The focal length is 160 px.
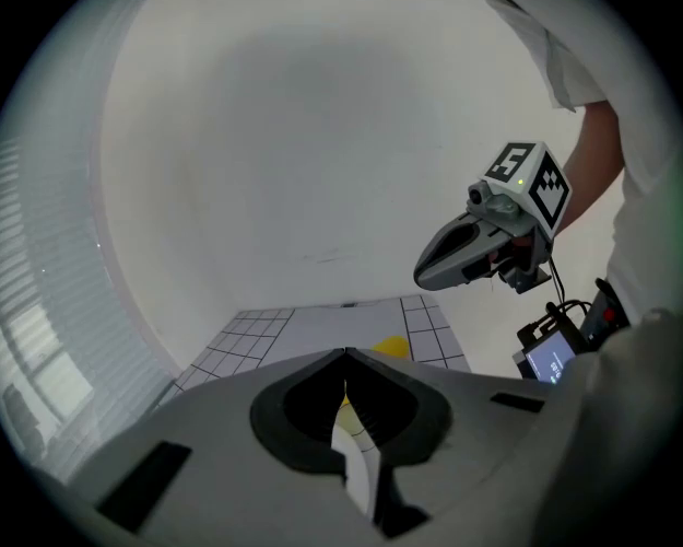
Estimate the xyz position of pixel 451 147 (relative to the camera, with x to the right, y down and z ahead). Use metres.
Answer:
(0.232, -0.264, 0.256)

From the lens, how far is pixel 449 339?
250 mm

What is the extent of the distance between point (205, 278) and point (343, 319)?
0.42 meters

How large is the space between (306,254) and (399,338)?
0.28 m

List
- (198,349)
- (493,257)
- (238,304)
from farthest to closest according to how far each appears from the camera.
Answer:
(238,304) > (198,349) > (493,257)

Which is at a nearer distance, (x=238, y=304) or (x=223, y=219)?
(x=223, y=219)

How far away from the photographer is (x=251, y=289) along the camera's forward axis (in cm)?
47.2

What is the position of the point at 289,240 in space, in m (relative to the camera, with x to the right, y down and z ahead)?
(-0.130, -0.083, 0.393)

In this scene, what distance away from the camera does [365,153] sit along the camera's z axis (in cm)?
29.4

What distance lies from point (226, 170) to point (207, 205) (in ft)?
0.41

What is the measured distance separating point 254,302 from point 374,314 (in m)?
0.38

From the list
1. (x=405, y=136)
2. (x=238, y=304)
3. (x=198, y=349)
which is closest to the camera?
(x=405, y=136)

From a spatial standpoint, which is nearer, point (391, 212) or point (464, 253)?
point (464, 253)

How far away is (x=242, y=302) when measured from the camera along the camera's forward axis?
501 millimetres

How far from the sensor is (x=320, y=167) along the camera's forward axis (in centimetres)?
31.7

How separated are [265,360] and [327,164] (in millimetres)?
434

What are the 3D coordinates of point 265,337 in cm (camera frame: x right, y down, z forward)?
(-18.8, 15.8, 37.1)

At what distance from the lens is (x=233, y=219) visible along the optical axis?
0.39m

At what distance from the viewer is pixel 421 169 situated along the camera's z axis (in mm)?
287

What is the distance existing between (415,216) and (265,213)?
35.4 cm

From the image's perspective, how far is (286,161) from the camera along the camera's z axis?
0.32 m

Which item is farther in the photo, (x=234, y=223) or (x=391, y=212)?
(x=234, y=223)

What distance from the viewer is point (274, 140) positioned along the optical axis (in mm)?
303
